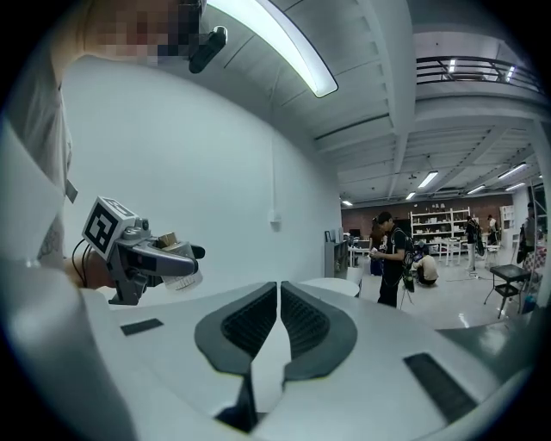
Does the point at 331,201 fall at a range of less than 300 centimetres from the camera?
=> Yes.
Estimate how far from the lens the point at 284,170 is. No need to be exact. Write numbers in words.
=> One hundred seventeen centimetres.
Estimate the distance from the camera to the point at 321,228. No need to be exact. Write numbers in words.
=> One hundred seventy-one centimetres.
